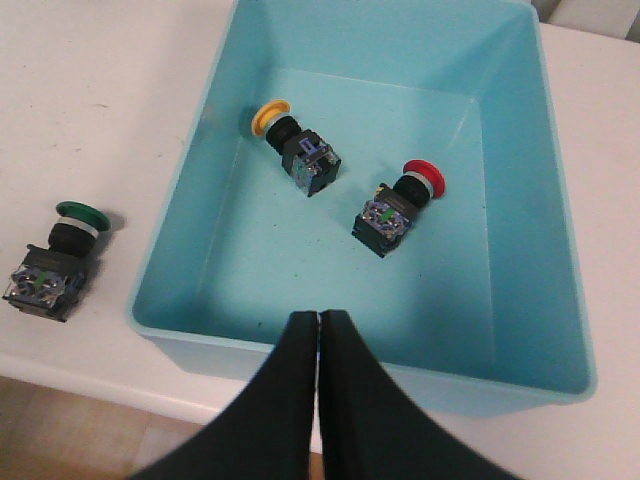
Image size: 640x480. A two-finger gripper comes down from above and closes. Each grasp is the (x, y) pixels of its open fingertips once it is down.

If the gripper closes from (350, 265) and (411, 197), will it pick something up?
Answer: Yes

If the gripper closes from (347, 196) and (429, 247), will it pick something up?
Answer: Yes

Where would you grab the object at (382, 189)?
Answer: [[354, 206], [411, 251]]

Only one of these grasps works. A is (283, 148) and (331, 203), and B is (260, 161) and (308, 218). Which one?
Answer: A

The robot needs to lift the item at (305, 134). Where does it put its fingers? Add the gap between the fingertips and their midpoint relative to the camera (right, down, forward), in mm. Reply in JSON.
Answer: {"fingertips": [[295, 132], [323, 217]], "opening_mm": 89, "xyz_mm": [-7, -46, 407]}

